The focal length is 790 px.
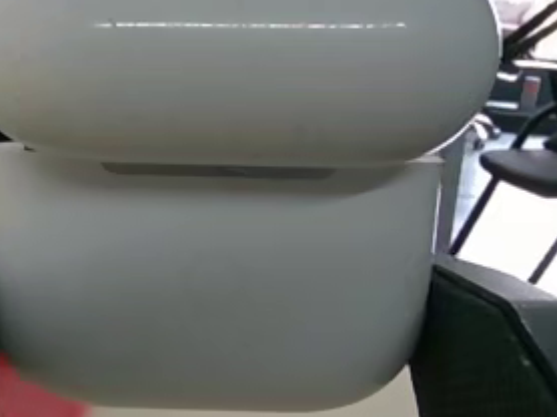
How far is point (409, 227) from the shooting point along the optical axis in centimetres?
8.7

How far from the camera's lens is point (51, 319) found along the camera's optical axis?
0.273 feet

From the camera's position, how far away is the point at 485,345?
82 millimetres

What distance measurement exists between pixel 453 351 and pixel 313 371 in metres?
0.015

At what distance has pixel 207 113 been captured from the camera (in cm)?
7.5

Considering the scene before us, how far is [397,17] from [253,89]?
0.60 inches

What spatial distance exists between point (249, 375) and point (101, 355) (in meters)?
0.016

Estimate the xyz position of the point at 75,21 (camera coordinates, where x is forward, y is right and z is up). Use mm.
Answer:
(72, -19, 18)

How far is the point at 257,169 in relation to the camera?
3.28 inches

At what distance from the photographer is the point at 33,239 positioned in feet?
0.269

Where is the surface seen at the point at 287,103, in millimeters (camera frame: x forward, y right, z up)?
(76, 1, 10)

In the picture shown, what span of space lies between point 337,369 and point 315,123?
2.8 centimetres

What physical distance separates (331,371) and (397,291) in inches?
0.44

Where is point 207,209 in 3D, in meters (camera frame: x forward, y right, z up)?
(0.083, -0.007, 0.000)

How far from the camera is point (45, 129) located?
0.076 m

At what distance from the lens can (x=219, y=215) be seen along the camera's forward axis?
0.271ft

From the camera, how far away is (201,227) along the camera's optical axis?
0.083m
